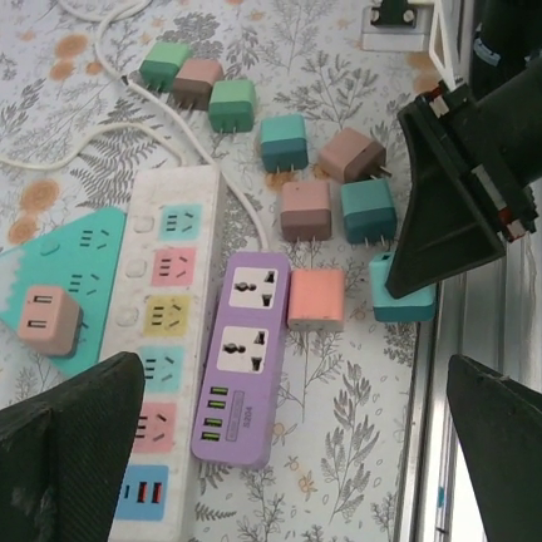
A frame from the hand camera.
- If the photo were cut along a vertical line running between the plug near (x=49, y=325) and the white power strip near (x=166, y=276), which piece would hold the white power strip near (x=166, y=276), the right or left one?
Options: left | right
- right
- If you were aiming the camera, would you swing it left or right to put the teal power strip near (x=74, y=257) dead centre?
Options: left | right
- left
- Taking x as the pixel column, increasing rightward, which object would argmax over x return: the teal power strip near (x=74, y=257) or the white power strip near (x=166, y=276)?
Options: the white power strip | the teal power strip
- the white power strip
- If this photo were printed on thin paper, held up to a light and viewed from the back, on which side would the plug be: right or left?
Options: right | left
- right
